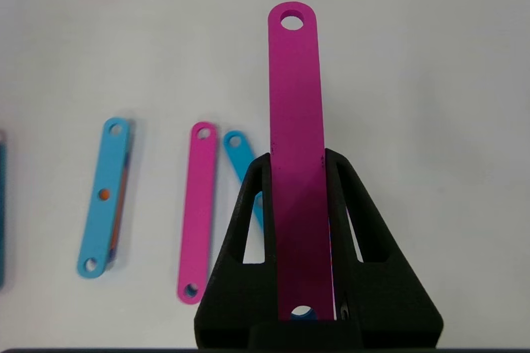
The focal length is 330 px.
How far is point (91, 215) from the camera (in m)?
0.236
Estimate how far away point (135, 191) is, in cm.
24.9
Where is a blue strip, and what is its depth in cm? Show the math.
Pixel: (115, 140)
Opposite edges: (90, 277), (120, 118)
Span in the image = √((120 - 90)² + (277 - 118)²) = 162 px
Real span ≈ 11.8 cm
Depth = focal length · real span / span in the image = 330 · 11.8 / 162 = 24.0 cm
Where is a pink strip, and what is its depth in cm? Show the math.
Pixel: (202, 161)
Opposite edges: (184, 211), (211, 214)
Span in the image = √((211 - 184)² + (214 - 211)²) = 27 px
Real span ≈ 2.0 cm
Depth = focal length · real span / span in the image = 330 · 2.0 / 27 = 24.4 cm
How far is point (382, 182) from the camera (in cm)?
24.0
